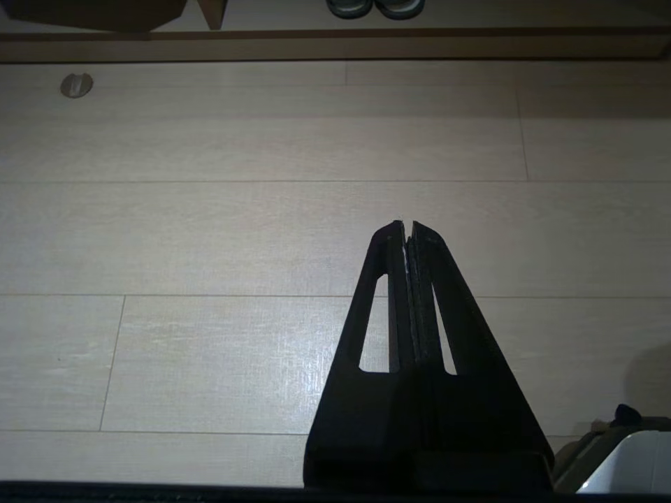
whats closer to the camera the point at (100, 140) or the point at (515, 308) Answer: the point at (515, 308)
Measure the straight-line distance from the point at (502, 256) to the point at (128, 107). Roughly is fine. Spell it out. Answer: twenty-eight inches
From where the camera stands, is the point at (128, 107) or the point at (536, 281) closer? Answer: the point at (536, 281)
